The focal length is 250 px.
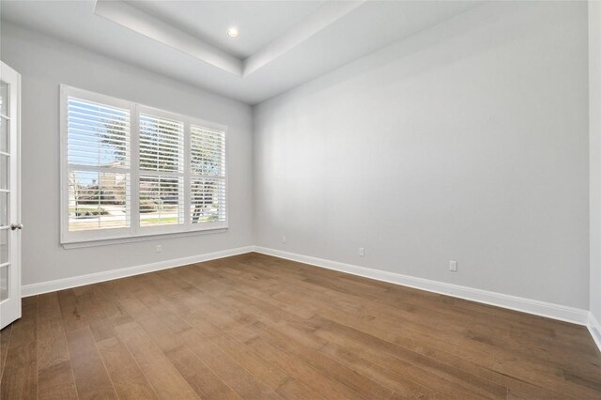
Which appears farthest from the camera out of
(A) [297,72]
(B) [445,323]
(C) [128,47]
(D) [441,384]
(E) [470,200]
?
(A) [297,72]

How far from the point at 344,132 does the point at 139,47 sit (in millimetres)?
3026

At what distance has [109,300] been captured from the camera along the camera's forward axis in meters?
2.80

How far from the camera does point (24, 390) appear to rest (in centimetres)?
147

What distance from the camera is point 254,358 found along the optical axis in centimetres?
176

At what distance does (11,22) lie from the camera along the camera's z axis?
2.84 metres

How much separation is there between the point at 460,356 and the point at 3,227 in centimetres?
390

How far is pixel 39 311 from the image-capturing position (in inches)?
98.7

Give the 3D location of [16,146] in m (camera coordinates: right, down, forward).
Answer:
(-2.67, -0.51, 2.35)

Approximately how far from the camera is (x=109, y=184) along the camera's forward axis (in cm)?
351

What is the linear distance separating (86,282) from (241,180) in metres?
2.94

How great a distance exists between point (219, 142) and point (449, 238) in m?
4.19

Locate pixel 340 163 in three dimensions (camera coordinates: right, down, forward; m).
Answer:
(0.63, -0.57, 3.93)

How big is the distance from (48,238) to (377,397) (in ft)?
12.9

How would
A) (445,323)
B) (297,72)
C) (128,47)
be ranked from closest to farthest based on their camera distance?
(445,323), (128,47), (297,72)

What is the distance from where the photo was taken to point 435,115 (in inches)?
118

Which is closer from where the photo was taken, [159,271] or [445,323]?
[445,323]

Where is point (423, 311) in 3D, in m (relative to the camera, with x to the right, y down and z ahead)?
(1.23, 1.11, 2.48)

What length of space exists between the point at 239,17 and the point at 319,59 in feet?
3.92

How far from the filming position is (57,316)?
239cm

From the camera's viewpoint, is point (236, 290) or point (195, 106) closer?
point (236, 290)

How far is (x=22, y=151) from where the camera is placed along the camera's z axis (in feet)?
9.45
